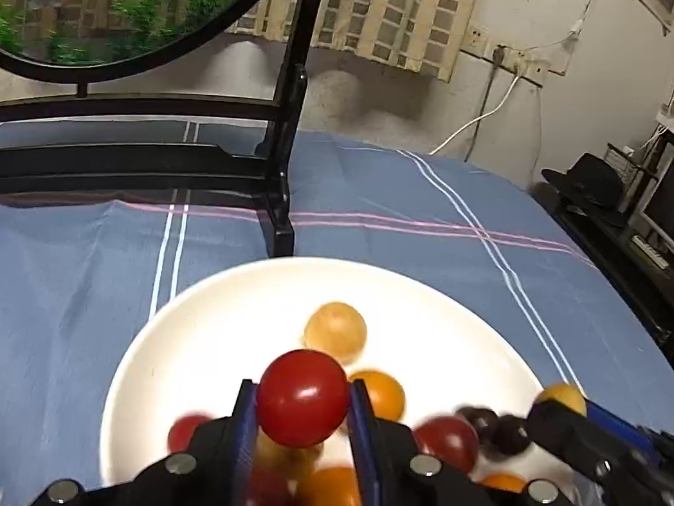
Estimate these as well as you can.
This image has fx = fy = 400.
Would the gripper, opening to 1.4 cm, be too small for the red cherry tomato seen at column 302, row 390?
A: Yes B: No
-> A: Yes
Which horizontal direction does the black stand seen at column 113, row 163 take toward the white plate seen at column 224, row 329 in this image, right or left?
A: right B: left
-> A: right
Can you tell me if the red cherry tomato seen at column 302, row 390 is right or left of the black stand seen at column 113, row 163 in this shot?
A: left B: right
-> B: right
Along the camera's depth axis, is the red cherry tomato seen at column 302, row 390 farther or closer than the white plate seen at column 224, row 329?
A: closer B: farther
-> A: closer
